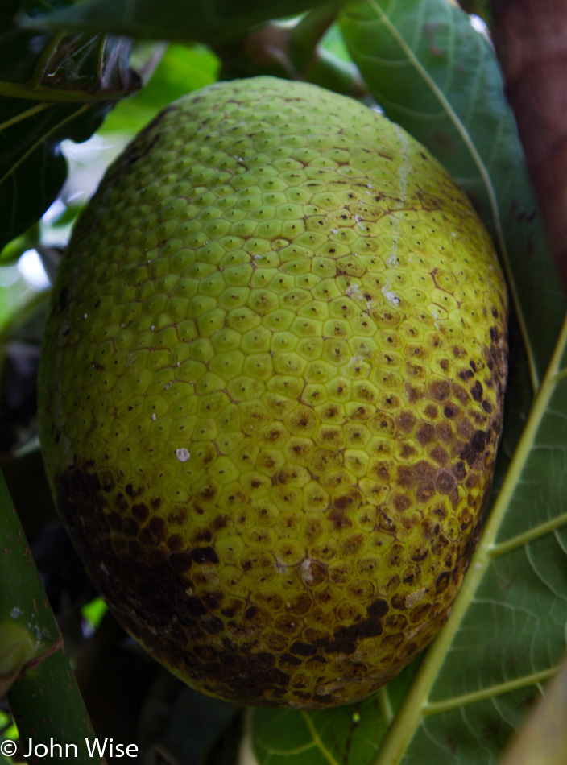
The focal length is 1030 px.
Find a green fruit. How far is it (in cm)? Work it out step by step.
Pixel: (276, 391)
Opposite edges: (266, 77), (281, 700)
Size in pixels = sqrt((281 - 266)^2 + (700 - 77)^2) = 623 px
True size: about 19.5 cm
Depth = focal length * true size / size in pixels = 1030 * 19.5 / 623 = 32.2 cm
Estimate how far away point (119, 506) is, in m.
0.320
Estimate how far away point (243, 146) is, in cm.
35.0
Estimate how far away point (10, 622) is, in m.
0.302
